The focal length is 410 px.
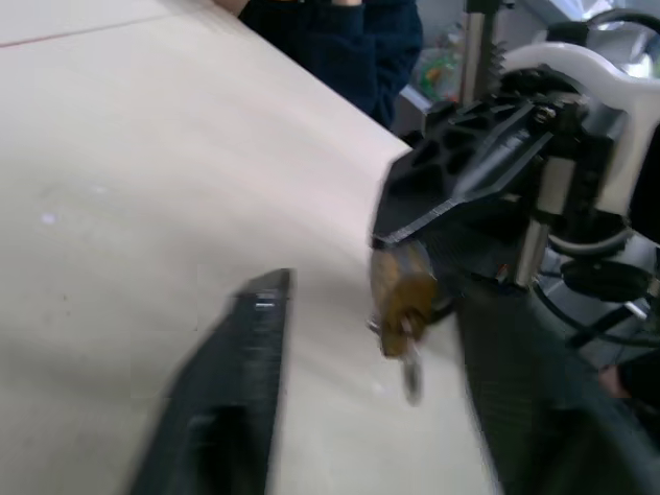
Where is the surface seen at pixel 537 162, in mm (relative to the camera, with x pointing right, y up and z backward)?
(59, 24, -117)

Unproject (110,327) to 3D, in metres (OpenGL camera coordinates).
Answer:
(-0.084, -0.031, -0.157)

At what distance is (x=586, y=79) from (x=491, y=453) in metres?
0.11

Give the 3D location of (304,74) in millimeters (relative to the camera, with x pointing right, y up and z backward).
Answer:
(-34, 231, -548)

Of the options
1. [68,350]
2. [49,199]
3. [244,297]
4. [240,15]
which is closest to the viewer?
[244,297]

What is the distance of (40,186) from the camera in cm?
18.0

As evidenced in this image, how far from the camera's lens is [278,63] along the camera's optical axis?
0.51 metres

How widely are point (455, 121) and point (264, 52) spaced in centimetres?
46.6

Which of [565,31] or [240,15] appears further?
[240,15]

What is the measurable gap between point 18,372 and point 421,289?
13.1 cm

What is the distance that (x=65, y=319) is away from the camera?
0.15 metres

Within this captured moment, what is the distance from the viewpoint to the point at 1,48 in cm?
22.6

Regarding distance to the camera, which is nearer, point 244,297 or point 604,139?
point 244,297

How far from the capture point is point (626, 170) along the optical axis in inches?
4.84

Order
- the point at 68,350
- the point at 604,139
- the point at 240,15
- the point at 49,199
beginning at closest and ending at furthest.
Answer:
the point at 604,139 < the point at 68,350 < the point at 49,199 < the point at 240,15

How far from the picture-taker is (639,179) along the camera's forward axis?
4.77 inches

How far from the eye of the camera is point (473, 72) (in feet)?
0.37

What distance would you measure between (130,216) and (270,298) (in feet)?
0.47

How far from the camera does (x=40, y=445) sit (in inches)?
4.78

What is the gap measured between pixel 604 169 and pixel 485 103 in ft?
0.14

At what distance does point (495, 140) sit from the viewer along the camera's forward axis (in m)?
0.10

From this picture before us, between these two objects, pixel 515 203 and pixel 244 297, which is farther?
pixel 515 203
